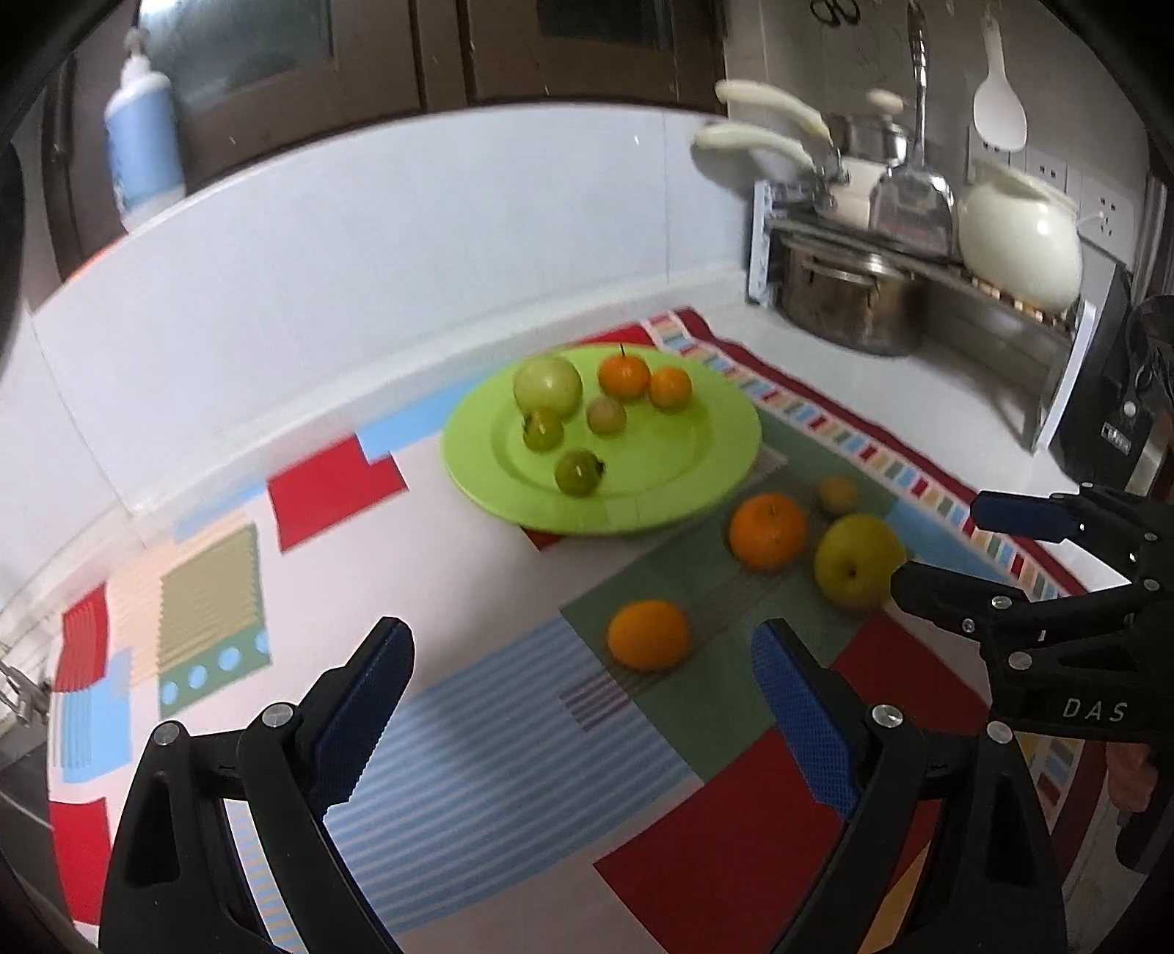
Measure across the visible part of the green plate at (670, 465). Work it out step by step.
Physical size: about 21.6 cm
Edges: (443, 439), (760, 439)
Size in pixels = 760 - 443 = 317 px
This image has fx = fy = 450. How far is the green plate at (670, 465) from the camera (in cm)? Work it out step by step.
Depth = focal length * physical size / size in pixels = 450 * 21.6 / 317 = 30.7 cm
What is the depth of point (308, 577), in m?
0.245
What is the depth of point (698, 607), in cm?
21.6
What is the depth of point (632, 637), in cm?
18.1
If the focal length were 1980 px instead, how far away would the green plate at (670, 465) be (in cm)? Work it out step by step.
Depth = focal length * physical size / size in pixels = 1980 * 21.6 / 317 = 134.9 cm
